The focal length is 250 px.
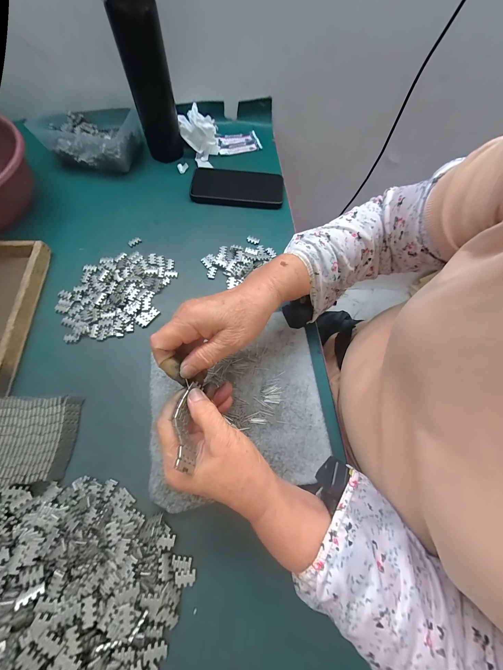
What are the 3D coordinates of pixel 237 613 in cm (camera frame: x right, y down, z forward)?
(-1.3, 27.2, 24.5)

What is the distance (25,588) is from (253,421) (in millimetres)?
242

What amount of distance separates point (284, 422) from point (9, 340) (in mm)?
358

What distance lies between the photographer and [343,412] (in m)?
0.294

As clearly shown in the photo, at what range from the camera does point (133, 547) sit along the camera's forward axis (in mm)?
246

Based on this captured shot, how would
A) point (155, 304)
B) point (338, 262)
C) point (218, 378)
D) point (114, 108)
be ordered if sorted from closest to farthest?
point (338, 262)
point (218, 378)
point (155, 304)
point (114, 108)

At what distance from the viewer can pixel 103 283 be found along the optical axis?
1.196ft

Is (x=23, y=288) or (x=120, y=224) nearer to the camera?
(x=23, y=288)

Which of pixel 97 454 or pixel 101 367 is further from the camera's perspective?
pixel 101 367

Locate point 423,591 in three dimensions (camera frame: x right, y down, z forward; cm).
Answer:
(14.2, 21.2, 20.5)

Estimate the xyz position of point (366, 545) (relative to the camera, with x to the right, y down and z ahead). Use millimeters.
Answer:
(96, 175, 206)

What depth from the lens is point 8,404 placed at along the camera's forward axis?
286mm

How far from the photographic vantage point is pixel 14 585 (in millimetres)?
220

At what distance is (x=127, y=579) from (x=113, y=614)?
0.023 meters

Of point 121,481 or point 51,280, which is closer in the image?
point 121,481

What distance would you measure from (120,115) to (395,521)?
2.479 ft

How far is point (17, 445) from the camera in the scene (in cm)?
27.1

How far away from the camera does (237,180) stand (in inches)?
18.44

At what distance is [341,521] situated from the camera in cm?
21.5

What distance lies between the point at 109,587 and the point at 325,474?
22.1 centimetres

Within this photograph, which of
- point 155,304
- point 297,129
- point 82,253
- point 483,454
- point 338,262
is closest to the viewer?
point 483,454

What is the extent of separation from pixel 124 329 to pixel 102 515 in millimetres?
211

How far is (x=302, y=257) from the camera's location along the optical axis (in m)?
0.259
